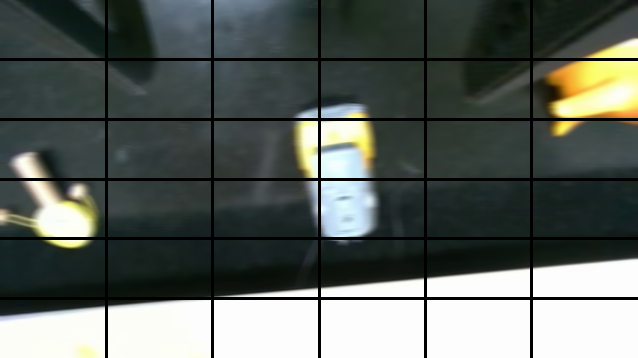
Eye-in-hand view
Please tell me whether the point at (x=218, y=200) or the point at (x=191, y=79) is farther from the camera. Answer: point at (x=218, y=200)
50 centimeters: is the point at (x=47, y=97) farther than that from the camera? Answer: Nope.
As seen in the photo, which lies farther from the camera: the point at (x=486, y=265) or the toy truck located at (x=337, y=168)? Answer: point at (x=486, y=265)
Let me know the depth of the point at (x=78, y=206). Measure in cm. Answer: 31.6
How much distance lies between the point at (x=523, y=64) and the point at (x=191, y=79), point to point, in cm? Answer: 26.1
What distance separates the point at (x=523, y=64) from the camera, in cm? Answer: 7.4
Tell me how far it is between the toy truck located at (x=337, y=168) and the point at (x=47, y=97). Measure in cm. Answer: 25.7
